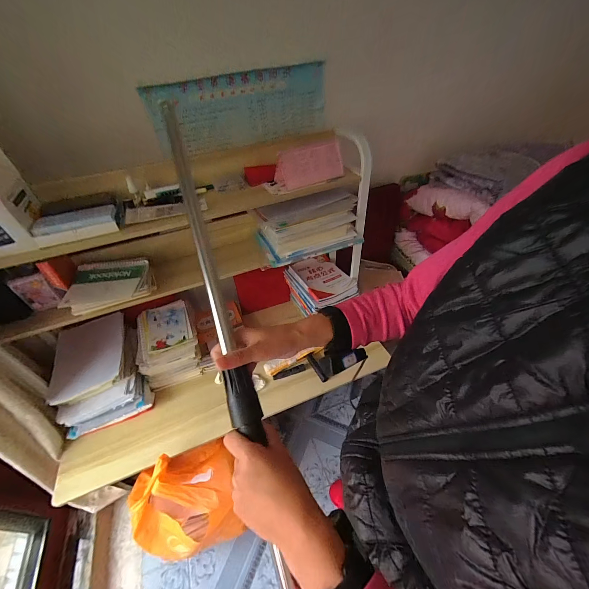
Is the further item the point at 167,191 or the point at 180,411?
the point at 180,411

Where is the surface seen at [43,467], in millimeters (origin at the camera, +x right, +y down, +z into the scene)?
(-814, 563, 876)

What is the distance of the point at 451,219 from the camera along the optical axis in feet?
3.903

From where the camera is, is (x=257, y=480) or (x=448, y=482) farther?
(x=257, y=480)

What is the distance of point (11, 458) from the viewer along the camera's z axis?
80.4 centimetres

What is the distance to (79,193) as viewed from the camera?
30.99 inches

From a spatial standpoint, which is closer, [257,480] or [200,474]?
[257,480]

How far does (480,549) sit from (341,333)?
25.7cm

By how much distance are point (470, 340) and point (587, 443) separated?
85 millimetres

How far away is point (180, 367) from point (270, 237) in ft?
1.948

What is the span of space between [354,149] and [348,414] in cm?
122.5

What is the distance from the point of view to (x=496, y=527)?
0.166 meters

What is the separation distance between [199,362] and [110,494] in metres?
0.682

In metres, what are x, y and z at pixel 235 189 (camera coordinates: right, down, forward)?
(-0.182, -0.325, 0.835)

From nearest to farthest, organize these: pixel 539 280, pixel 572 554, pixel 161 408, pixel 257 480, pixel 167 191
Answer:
pixel 572 554, pixel 539 280, pixel 257 480, pixel 167 191, pixel 161 408

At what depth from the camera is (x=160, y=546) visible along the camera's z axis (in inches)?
33.76

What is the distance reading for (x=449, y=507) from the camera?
19.6cm

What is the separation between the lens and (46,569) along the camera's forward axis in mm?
990

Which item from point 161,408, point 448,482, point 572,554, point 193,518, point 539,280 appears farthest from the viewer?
point 161,408

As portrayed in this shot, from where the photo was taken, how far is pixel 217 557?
1.046 m

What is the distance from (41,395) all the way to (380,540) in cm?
104.5

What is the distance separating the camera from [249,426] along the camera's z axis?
310 mm

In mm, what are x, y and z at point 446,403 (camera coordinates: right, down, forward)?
(125, 90, 222)
